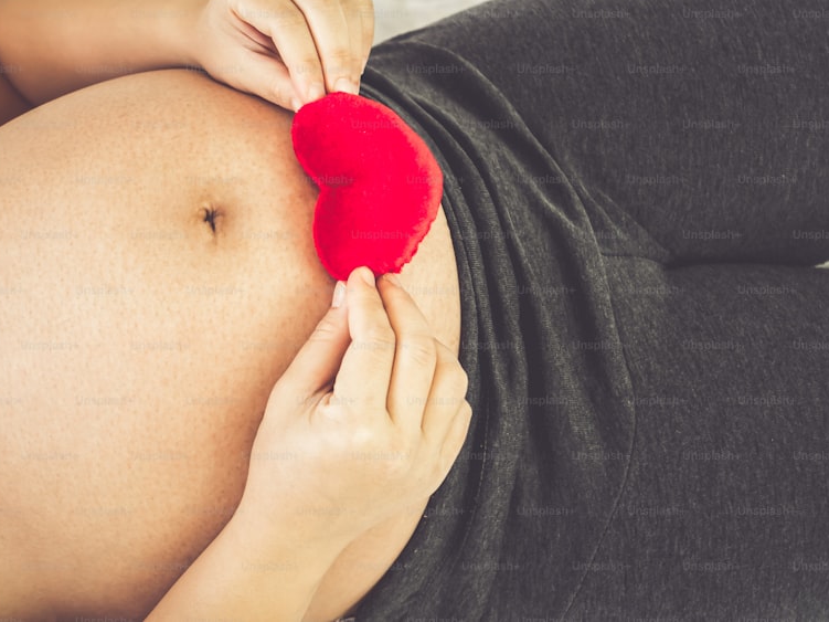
**Question:** depth from camera for the red heart plush at x=364, y=183
a: 18.8 inches b: 9.2 inches
**Answer:** a

**Question:** Roughly how long would you say the red heart plush at x=364, y=183 is?
a: 3.5 inches b: 1.1 inches c: 2.0 inches
**Answer:** a

